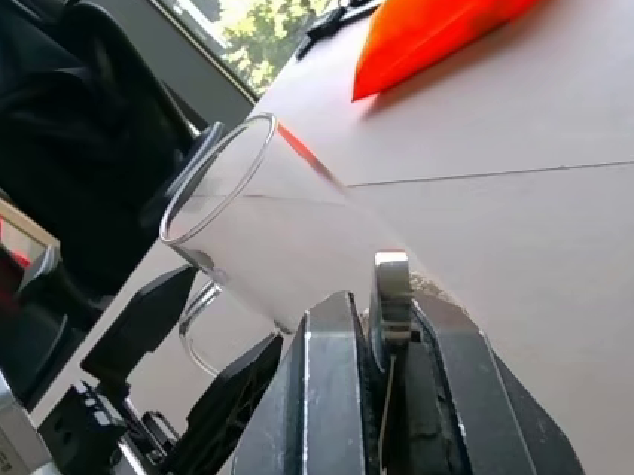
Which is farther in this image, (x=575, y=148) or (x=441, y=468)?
(x=575, y=148)

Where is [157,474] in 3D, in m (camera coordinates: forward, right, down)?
(0.218, -0.061, 0.090)

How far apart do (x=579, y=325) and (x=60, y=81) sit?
842 mm

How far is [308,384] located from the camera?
68mm

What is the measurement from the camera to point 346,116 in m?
0.535

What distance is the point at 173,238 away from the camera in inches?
7.33

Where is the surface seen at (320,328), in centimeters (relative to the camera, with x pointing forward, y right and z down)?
(7.9, 0.0, 1.2)

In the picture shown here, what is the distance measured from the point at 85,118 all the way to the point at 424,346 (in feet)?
2.999

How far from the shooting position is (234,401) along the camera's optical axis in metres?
0.220

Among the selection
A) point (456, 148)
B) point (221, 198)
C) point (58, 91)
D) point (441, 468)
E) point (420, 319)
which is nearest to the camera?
point (441, 468)

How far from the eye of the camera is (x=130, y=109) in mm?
906

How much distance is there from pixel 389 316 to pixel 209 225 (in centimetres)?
10.8

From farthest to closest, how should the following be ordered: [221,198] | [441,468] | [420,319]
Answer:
[221,198] → [420,319] → [441,468]

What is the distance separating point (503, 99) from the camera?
0.360 m

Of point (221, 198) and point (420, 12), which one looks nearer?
point (221, 198)

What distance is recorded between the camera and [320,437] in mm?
61

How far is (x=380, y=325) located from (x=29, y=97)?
91.7cm

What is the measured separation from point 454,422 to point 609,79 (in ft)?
0.940

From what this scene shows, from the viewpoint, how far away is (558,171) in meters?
0.281

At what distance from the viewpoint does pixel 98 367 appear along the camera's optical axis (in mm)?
251

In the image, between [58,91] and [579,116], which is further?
[58,91]

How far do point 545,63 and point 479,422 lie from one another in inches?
13.26

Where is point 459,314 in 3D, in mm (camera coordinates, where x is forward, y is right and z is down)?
(82, 20, 11)
